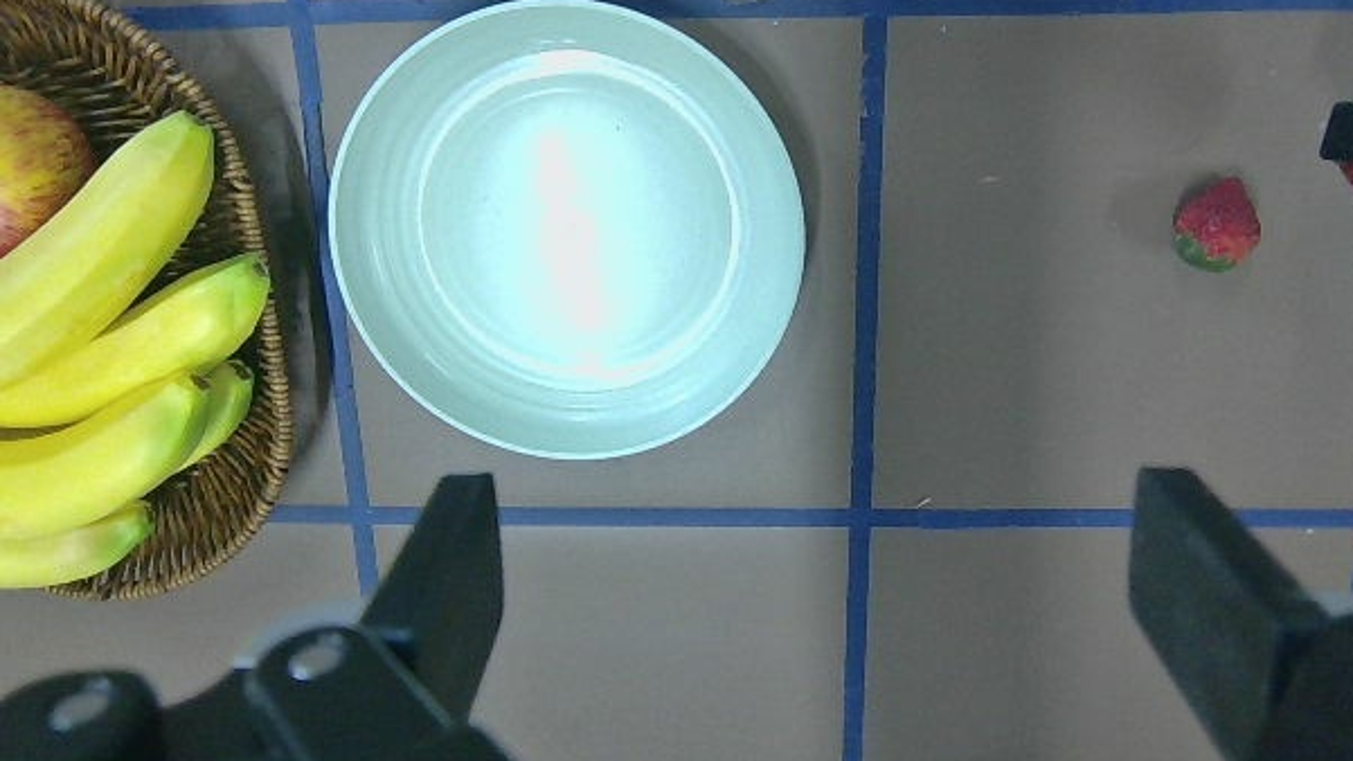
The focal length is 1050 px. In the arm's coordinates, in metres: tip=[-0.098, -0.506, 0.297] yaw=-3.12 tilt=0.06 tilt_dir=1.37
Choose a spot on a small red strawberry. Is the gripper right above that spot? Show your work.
Small red strawberry: at (1219, 228)
Going straight down, the gripper lands at: (790, 156)
Error right in the image ≈ 0.172 m
Error up in the image ≈ -0.031 m
Image right, in the arm's axes = (cos(yaw), sin(yaw)) = (cos(-3.12), sin(-3.12)) = (-1.000, -0.022)
Image up, in the arm's axes = (-sin(yaw), cos(yaw)) = (0.022, -1.000)
Move = error right × image right + error up × image up = 0.172 × (-1.000, -0.022) + (-0.031) × (0.022, -1.000) = (-0.173, 0.027) m
New position = tip + move = (-0.098, -0.506) + (-0.173, 0.027) = (-0.271, -0.479) m
Length of the move = √((-0.173)² + 0.027²) = 0.175 m
Lined up (within 0.02 m)? 0.175 ≥ 0.02, so no
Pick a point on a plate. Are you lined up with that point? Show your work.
Plate: at (568, 219)
Going straight down, the gripper lands at: (790, 156)
Error right in the image ≈ -0.095 m
Error up in the image ≈ -0.029 m
Image right, in the arm's axes = (cos(yaw), sin(yaw)) = (cos(-3.12), sin(-3.12)) = (-1.000, -0.022)
Image up, in the arm's axes = (-sin(yaw), cos(yaw)) = (0.022, -1.000)
Move = error right × image right + error up × image up = -0.095 × (-1.000, -0.022) + (-0.029) × (0.022, -1.000) = (0.094, 0.031) m
New position = tip + move = (-0.098, -0.506) + (0.094, 0.031) = (-0.004, -0.475) m
Length of the move = √(0.094² + 0.031²) = 0.099 m
Lined up (within 0.02 m)? 0.099 ≥ 0.02, so no
